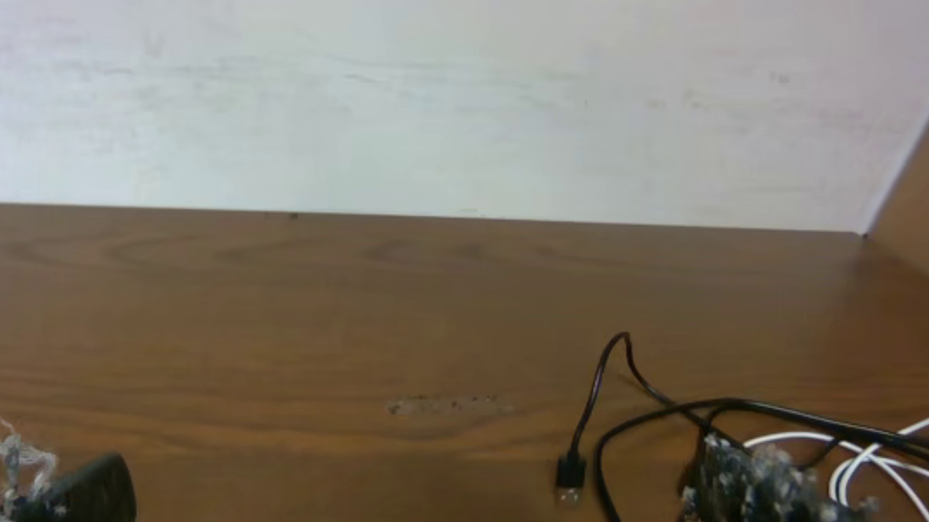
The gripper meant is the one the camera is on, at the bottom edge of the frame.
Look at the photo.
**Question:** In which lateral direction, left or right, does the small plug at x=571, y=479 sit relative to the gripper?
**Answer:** Right!

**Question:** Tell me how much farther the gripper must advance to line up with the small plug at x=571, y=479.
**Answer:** It's 17.5 cm.

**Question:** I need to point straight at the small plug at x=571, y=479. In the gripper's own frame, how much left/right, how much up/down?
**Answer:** Move 9.3 cm right and 14.7 cm down.

